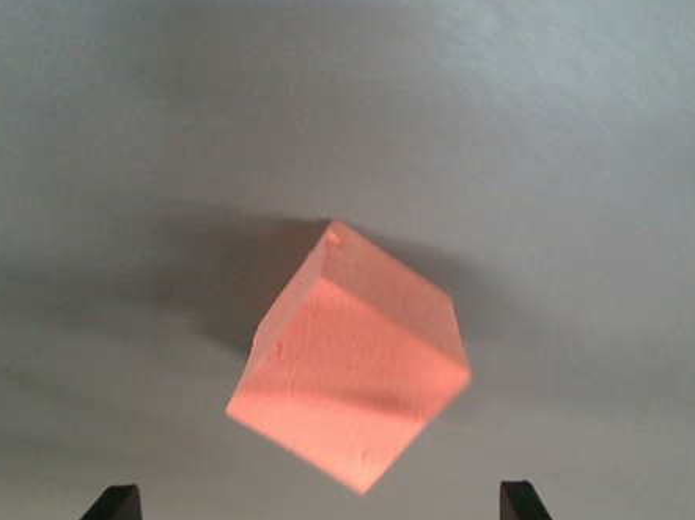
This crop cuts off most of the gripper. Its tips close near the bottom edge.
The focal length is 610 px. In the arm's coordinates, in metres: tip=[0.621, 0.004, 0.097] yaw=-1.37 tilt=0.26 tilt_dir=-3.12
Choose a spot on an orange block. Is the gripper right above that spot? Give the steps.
Orange block: at (356, 362)
Spot straight below the gripper: (332, 423)
Gap right in the image: about 0.008 m
Gap up in the image: about 0.021 m
Image right, in the arm's axes = (cos(yaw), sin(yaw)) = (cos(-1.37), sin(-1.37)) = (0.199, -0.980)
Image up, in the arm's axes = (-sin(yaw), cos(yaw)) = (0.980, 0.199)
Move = gap right * image right + gap up * image up = 0.008 * (0.199, -0.980) + 0.021 * (0.980, 0.199) = (0.022, -0.004) m
New position = tip + move = (0.621, 0.004) + (0.022, -0.004) = (0.643, 0.000) m
Distance to move = sqrt(0.022^2 + (-0.004)^2) = 0.022 m
Lined up (within 0.02 m)? 0.022 >= 0.02, so no
